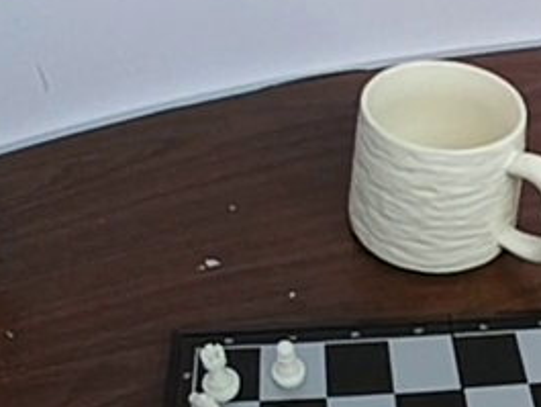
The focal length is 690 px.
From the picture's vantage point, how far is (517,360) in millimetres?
310

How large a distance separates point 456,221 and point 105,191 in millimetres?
243

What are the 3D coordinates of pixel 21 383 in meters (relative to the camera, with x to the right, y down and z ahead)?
(-0.140, 0.092, 0.354)

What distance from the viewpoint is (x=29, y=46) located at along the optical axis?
508 millimetres

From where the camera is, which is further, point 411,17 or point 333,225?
point 411,17

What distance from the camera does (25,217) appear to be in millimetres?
458

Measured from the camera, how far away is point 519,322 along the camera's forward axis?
328mm

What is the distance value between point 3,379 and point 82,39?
0.889 ft

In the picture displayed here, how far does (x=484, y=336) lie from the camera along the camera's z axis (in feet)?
1.06

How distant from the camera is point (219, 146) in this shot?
493 millimetres

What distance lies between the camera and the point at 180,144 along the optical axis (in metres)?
0.50

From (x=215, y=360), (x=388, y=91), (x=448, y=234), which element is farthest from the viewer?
(x=388, y=91)

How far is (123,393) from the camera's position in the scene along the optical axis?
0.34 metres

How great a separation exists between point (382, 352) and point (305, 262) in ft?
0.29

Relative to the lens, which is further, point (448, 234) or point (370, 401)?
point (448, 234)

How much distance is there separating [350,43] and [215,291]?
0.28 meters

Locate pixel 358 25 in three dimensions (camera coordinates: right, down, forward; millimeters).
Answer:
(69, -149, 562)

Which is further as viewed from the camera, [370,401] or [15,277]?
[15,277]

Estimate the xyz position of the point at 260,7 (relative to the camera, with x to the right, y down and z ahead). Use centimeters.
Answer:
(-1.2, -15.5, 53.5)

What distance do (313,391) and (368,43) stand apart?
0.35 m

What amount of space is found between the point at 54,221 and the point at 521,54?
0.40 metres

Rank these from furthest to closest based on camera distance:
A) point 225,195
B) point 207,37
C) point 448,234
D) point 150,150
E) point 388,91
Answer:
point 207,37
point 150,150
point 225,195
point 388,91
point 448,234

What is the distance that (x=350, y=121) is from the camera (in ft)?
1.64
